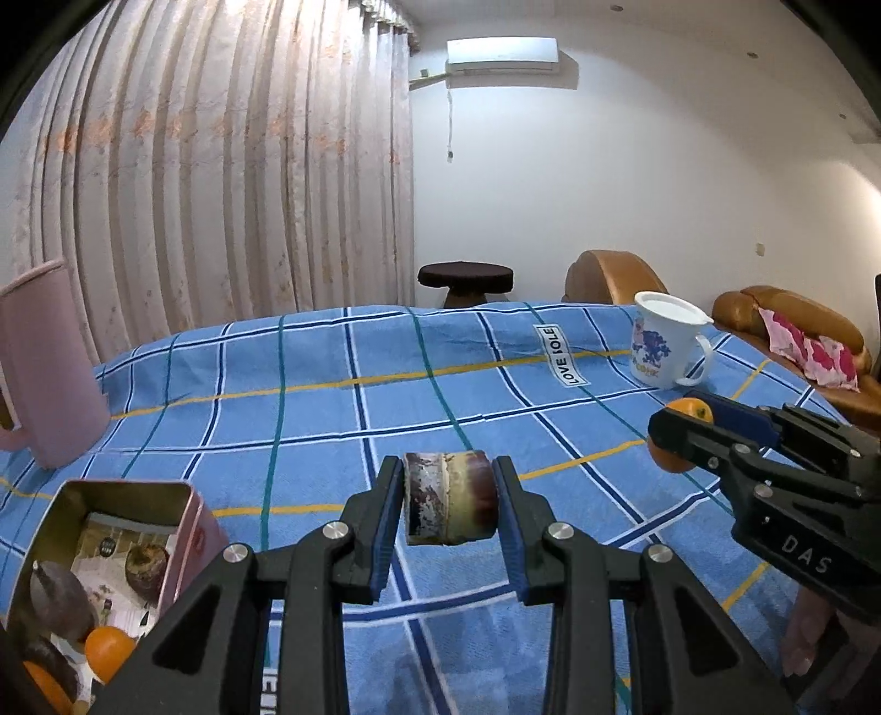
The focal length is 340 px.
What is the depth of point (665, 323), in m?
0.310
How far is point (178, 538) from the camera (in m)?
0.114
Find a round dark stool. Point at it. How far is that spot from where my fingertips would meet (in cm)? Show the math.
Where the fingertips would meet: pixel (442, 466), depth ≈ 13.1 cm
Round dark stool: pixel (466, 275), depth ≈ 197.8 cm
Forward = object depth - fingertip depth = 197.8 - 13.1 = 184.7 cm
Right of the fingertips ≈ 13.9 cm
Down from the fingertips ≈ -65.7 cm
Total distance = √(forward² + right² + down²) = √(184.7² + 13.9² + (-65.7)²) = 196.5 cm
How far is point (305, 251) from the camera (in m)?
1.383
